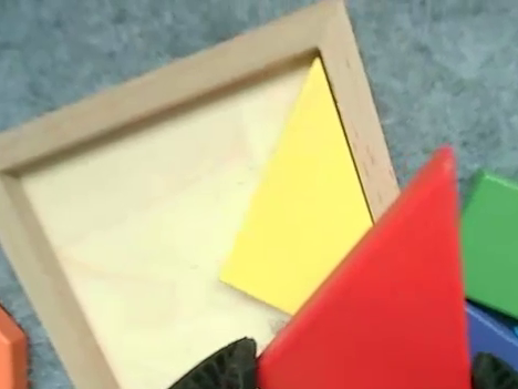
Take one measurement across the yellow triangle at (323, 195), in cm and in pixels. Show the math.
Actual span ≈ 3.3 cm
Edges: (265, 169), (371, 217)
Apparent span = √((371 - 265)² + (217 - 169)²) = 116 px
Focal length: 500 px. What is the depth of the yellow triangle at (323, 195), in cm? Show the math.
Depth = focal length × actual span / apparent span = 500 × 3.3 / 116 = 14.2 cm
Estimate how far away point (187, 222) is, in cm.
15.4
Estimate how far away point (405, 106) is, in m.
0.140
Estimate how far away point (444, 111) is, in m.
0.139
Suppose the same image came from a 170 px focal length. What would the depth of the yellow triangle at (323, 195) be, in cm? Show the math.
Depth = focal length × actual span / apparent span = 170 × 3.3 / 116 = 4.8 cm
